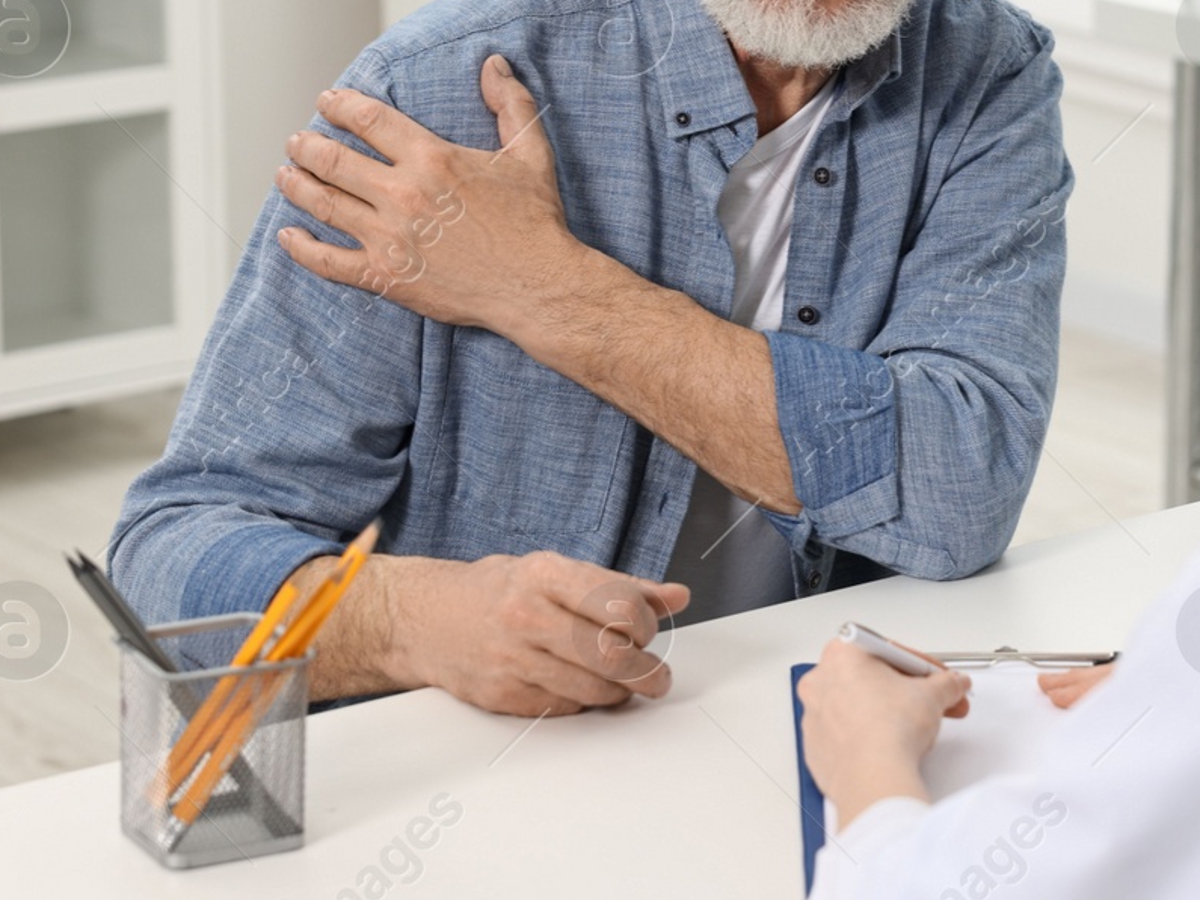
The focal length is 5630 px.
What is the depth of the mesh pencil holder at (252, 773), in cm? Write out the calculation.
Edge pixels: (213, 615), (213, 863)
Physical size: about 12.1 cm
Apparent size = 863 - 615 = 248 px
Depth = focal length * physical size / apparent size = 5630 * 12.1 / 248 = 274.7 cm
